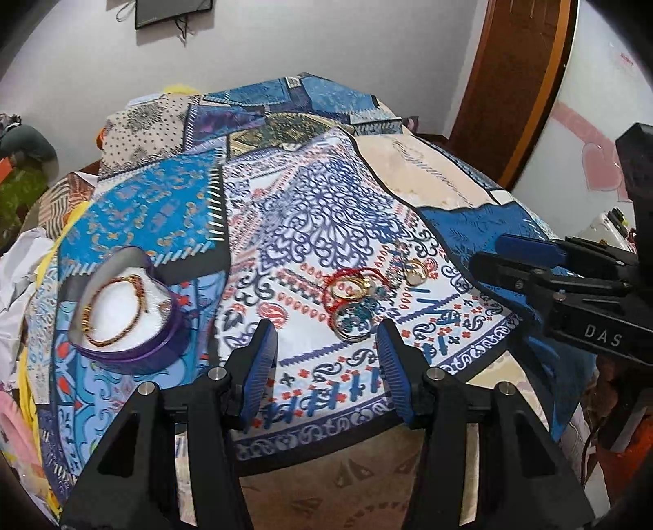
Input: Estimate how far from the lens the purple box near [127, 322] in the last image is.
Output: It's about 0.131 metres away.
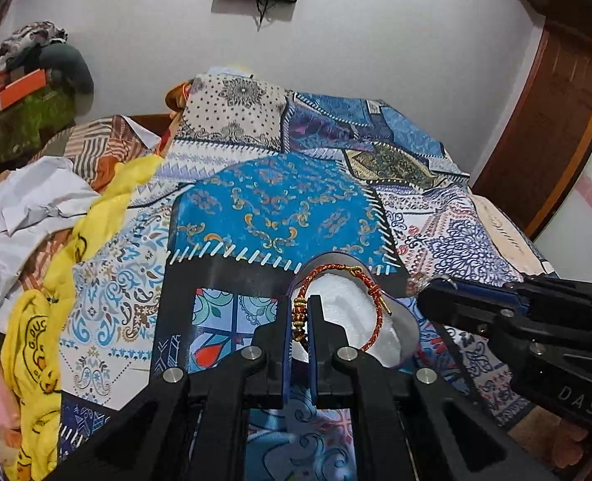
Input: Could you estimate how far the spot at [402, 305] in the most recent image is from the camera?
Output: About 0.173 metres.
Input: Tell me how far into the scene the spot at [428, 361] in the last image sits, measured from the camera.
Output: It's roughly 0.153 metres from the lens.
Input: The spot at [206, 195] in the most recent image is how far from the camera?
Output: The spot at [206, 195] in the most recent image sits about 0.223 metres away.
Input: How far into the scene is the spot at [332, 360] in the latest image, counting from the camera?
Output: It's 0.076 metres away.
